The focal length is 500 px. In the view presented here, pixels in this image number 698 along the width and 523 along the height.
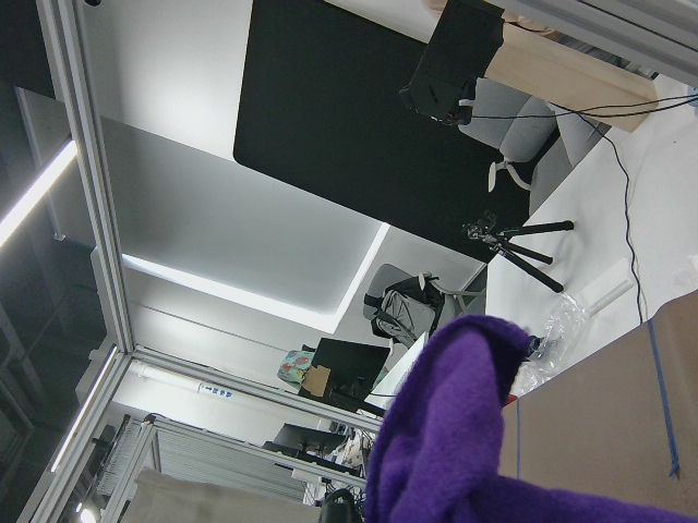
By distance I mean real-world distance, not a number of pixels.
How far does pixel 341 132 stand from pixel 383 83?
40.3cm

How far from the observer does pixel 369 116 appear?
110.36 inches

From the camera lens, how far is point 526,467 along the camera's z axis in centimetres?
101.9

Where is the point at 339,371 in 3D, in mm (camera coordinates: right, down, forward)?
(-48, 504, 2283)

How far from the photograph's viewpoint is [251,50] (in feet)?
8.87

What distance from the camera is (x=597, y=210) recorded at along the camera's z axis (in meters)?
1.27

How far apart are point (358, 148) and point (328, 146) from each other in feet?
0.60

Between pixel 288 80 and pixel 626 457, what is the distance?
2.50 metres

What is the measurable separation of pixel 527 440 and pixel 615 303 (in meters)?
0.35

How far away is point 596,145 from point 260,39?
190.9 cm

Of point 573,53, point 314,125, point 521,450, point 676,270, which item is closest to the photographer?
point 676,270

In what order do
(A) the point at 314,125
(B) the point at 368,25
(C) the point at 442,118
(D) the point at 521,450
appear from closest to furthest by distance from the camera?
(D) the point at 521,450
(C) the point at 442,118
(B) the point at 368,25
(A) the point at 314,125

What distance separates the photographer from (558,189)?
1511 millimetres

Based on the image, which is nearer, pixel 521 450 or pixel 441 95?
pixel 521 450

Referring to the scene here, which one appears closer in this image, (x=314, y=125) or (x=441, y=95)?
(x=441, y=95)

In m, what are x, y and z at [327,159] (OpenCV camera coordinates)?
(-0.139, -0.615, 3.088)

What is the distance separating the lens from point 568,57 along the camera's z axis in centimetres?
116.1

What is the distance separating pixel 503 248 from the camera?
1.34 m

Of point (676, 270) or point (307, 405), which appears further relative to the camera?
point (307, 405)

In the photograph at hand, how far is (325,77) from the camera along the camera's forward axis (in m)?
2.71

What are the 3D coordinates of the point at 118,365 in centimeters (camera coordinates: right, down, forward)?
(-60.2, 27.5, 130.8)

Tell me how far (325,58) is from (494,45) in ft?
5.46

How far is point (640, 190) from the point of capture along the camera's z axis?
1124 millimetres
